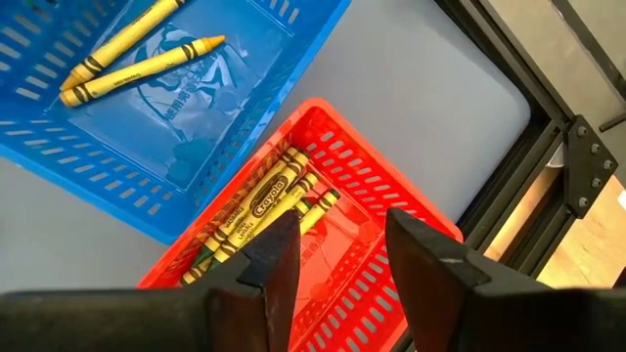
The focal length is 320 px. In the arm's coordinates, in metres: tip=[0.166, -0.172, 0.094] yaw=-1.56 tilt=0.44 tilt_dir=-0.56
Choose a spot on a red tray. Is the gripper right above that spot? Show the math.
Red tray: pixel (348, 317)
Going straight down, the gripper lands at: (289, 204)
Gap right in the image ≈ 0.032 m
Gap up in the image ≈ -0.067 m
Image right, in the arm's axes = (cos(yaw), sin(yaw)) = (cos(-1.56), sin(-1.56)) = (0.011, -1.000)
Image up, in the arm's axes = (-sin(yaw), cos(yaw)) = (1.000, 0.011)
Move = gap right × image right + gap up × image up = 0.032 × (0.011, -1.000) + (-0.067) × (1.000, 0.011) = (-0.067, -0.033) m
Target = tip + move = (0.166, -0.172) + (-0.067, -0.033) = (0.099, -0.205) m
Distance to move = √((-0.067)² + (-0.033)²) = 0.075 m
Lined up (within 0.02 m)? 0.075 ≥ 0.02, so no
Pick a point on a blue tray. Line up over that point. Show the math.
Blue tray: pixel (144, 151)
Going straight down, the gripper lands at: (289, 204)
Gap right in the image ≈ -0.085 m
Gap up in the image ≈ 0.033 m
Image right, in the arm's axes = (cos(yaw), sin(yaw)) = (cos(-1.56), sin(-1.56)) = (0.011, -1.000)
Image up, in the arm's axes = (-sin(yaw), cos(yaw)) = (1.000, 0.011)
Move = gap right × image right + gap up × image up = -0.085 × (0.011, -1.000) + 0.033 × (1.000, 0.011) = (0.032, 0.085) m
Target = tip + move = (0.166, -0.172) + (0.032, 0.085) = (0.198, -0.087) m
Distance to move = √(0.032² + 0.085²) = 0.091 m
Lined up already (within 0.02 m)? 0.091 ≥ 0.02, so no
